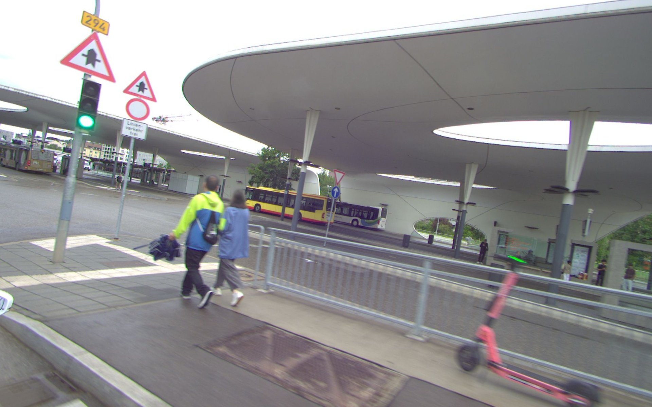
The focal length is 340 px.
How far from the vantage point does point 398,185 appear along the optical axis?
45886mm

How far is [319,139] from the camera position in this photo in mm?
24757

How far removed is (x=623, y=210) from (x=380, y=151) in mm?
25396

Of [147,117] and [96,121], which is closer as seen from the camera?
[96,121]

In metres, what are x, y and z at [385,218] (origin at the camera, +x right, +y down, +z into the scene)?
(7.83, 0.73, 45.04)

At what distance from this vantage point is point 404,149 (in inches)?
904

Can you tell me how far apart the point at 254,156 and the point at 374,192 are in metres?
17.9

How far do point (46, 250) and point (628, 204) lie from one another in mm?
37928

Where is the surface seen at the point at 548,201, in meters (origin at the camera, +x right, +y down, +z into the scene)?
(23.26, -1.09, 35.17)

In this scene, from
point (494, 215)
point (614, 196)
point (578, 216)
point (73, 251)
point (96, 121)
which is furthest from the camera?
point (494, 215)

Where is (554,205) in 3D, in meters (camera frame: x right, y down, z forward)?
(24.98, -0.81, 36.82)

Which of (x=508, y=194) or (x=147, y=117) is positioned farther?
(x=508, y=194)

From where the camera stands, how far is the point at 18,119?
168 ft

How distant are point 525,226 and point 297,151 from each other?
28.0 meters

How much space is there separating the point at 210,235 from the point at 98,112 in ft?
11.5

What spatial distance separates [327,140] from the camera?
2463cm

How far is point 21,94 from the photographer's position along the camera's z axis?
3203cm

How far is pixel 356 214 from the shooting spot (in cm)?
4523

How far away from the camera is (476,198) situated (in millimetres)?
41750

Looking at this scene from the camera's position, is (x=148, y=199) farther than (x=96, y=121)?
Yes

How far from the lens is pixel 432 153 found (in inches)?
895

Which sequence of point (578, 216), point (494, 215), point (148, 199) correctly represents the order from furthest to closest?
point (494, 215), point (578, 216), point (148, 199)

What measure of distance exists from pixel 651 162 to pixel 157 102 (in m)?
22.8
